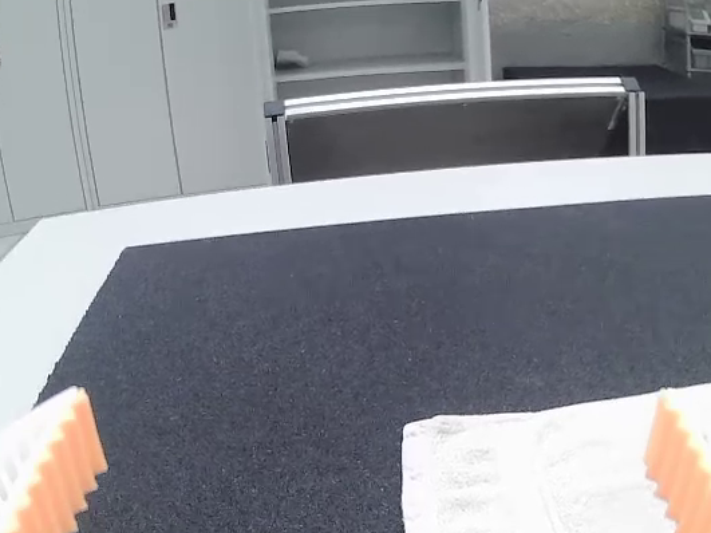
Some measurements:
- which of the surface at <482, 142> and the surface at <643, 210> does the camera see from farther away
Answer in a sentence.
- The surface at <482, 142> is farther.
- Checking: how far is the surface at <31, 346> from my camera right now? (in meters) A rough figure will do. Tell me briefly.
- 0.66 meters, roughly.
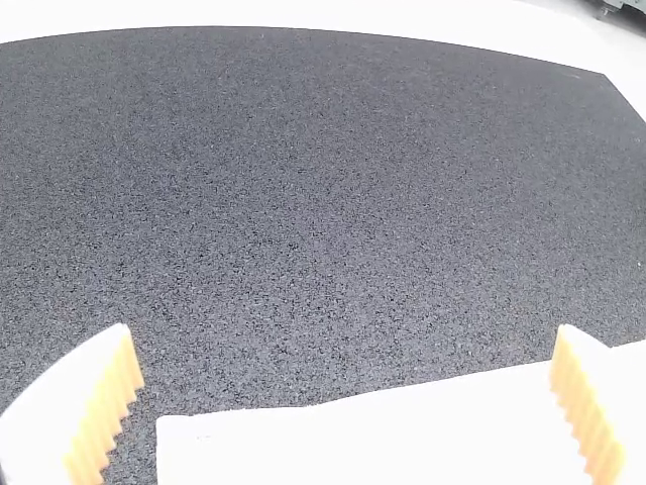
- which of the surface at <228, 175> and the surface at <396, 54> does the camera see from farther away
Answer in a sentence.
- The surface at <396, 54> is farther.
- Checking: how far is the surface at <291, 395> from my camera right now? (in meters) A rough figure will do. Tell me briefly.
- 0.31 meters, roughly.
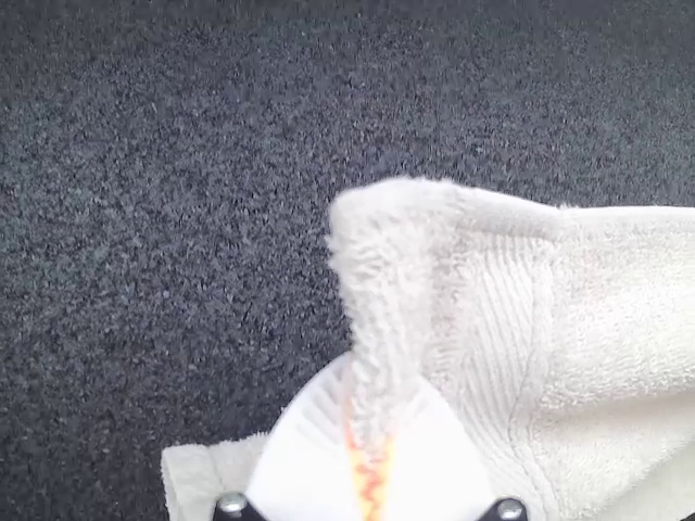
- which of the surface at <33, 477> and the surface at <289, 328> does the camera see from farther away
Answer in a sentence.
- The surface at <289, 328> is farther.
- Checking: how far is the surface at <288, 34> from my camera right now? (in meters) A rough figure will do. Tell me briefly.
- 0.27 meters, roughly.
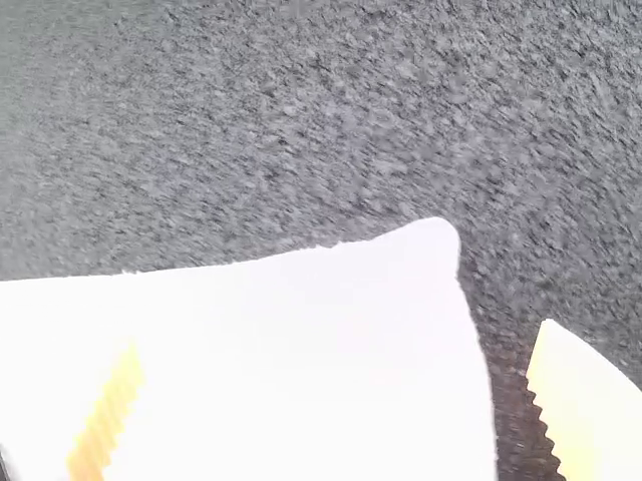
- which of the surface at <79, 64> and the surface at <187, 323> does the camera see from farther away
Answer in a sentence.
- The surface at <79, 64> is farther.
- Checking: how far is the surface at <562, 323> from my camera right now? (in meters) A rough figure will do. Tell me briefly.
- 0.11 meters, roughly.
